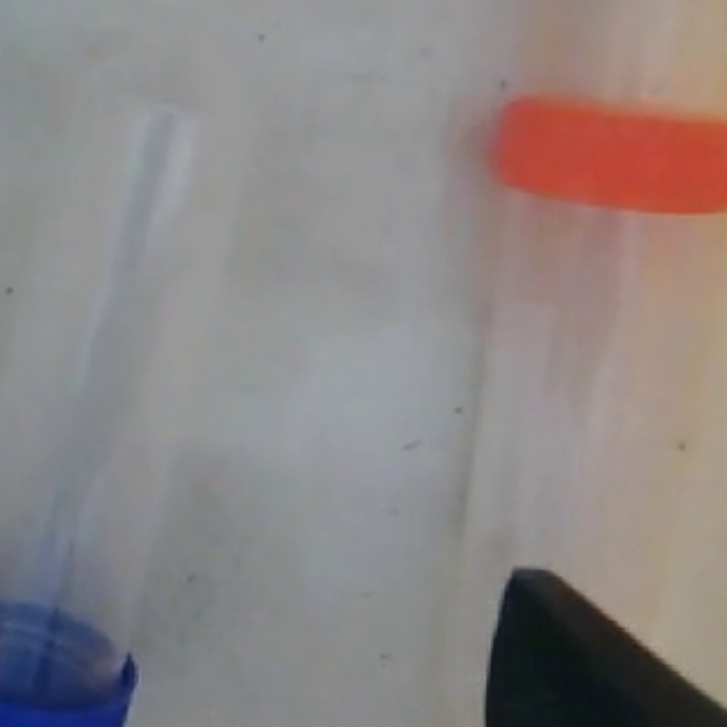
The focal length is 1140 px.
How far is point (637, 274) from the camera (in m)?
0.19
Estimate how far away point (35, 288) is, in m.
0.19
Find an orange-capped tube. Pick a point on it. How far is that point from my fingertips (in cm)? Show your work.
Where the fingertips would meet: at (220, 654), depth ≈ 12.0 cm
Orange-capped tube: at (621, 153), depth ≈ 16.4 cm
Ahead = object depth - fingertip depth = 16.4 - 12.0 = 4.4 cm
Right of the fingertips ≈ 5.7 cm
Down from the fingertips ≈ -6.0 cm
Total distance = sqrt(ahead^2 + right^2 + down^2) = sqrt(4.4^2 + 5.7^2 + (-6.0)^2) = 9.4 cm
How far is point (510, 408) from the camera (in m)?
0.20
